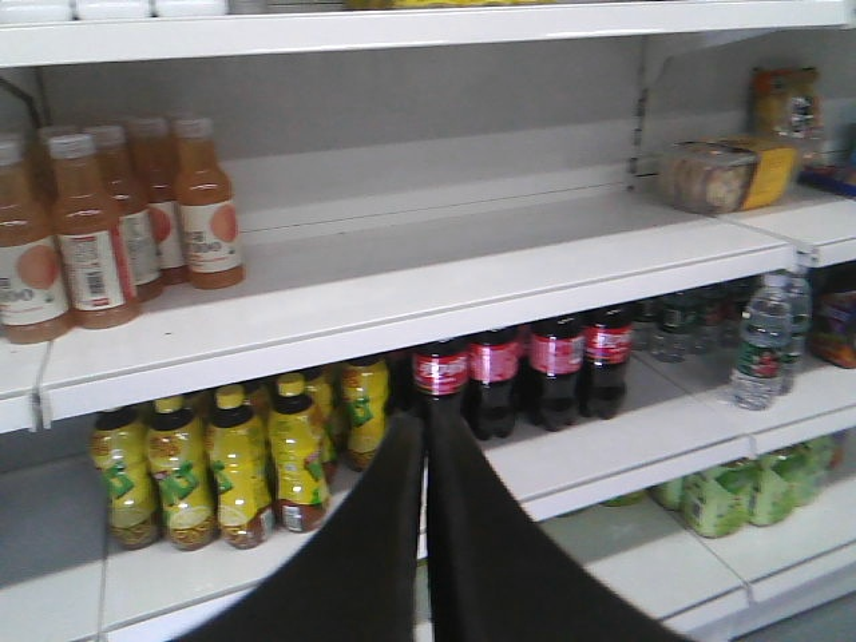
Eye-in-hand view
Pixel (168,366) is 0.0 cm above the shelf.
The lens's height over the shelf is 31.9 cm.
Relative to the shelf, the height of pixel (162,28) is 29.9 cm.
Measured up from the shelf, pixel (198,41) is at 28.8 cm.
